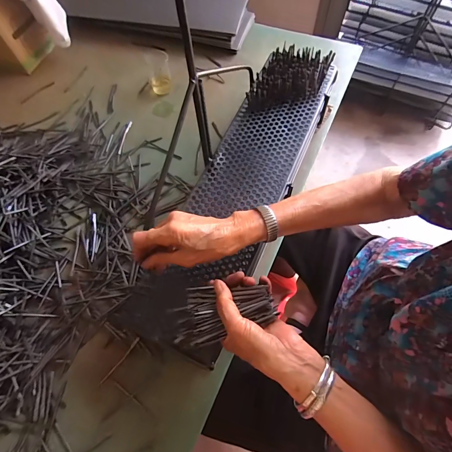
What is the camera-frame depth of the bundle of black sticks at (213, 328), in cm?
36.0
